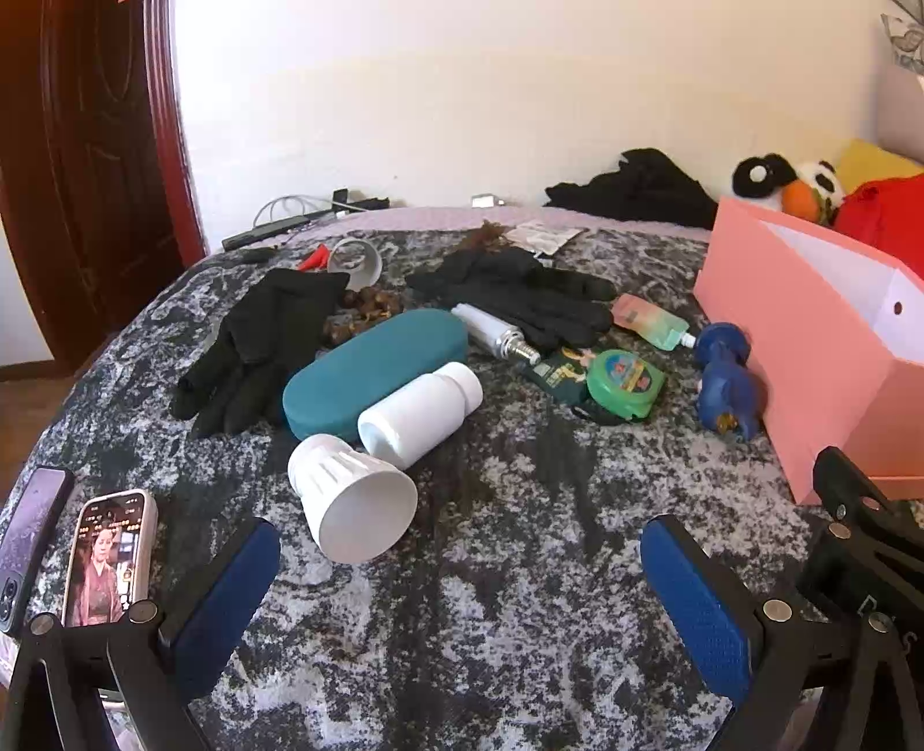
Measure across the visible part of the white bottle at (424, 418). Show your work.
Physical size ~ 4.0 cm
Endpoints: (403, 385), (440, 443)
Size in pixels = sqrt((440 - 403)**2 + (443 - 385)**2) = 69 px
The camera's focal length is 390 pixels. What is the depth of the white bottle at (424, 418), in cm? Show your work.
Distance from the camera = focal length * physical size / size in pixels = 390 * 4.0 / 69 = 22.6 cm
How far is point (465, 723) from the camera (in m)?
0.122
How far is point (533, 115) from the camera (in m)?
0.639
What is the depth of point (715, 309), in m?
0.345
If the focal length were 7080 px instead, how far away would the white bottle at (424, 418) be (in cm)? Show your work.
Distance from the camera = focal length * physical size / size in pixels = 7080 * 4.0 / 69 = 410.4 cm
